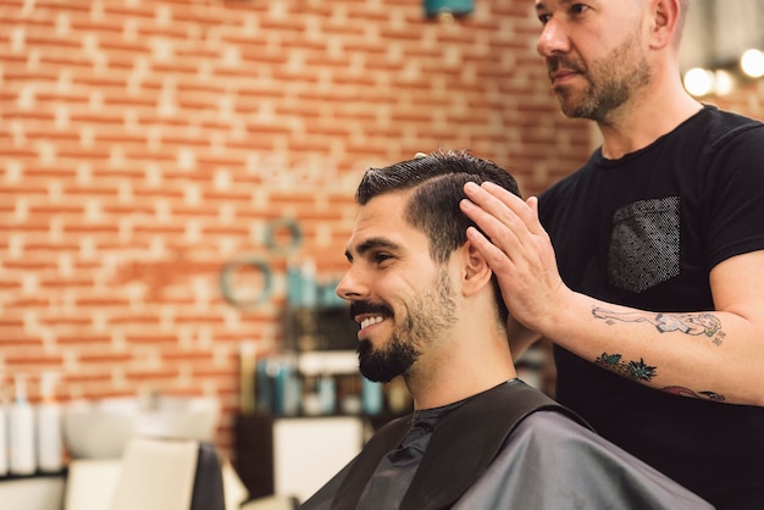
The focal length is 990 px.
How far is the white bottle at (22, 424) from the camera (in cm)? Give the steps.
Edge pixels: (20, 374), (23, 474)
Actual size ≈ 36.4 cm
Size in the image = √((23 - 20)² + (474 - 374)²) = 100 px
Depth = focal length · actual size / size in the image = 990 · 36.4 / 100 = 360.4 cm
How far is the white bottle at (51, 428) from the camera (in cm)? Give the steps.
Edge pixels: (47, 371), (51, 472)
Actual size ≈ 37.4 cm
Size in the image = √((51 - 47)² + (472 - 371)²) = 101 px
Depth = focal length · actual size / size in the image = 990 · 37.4 / 101 = 366.6 cm
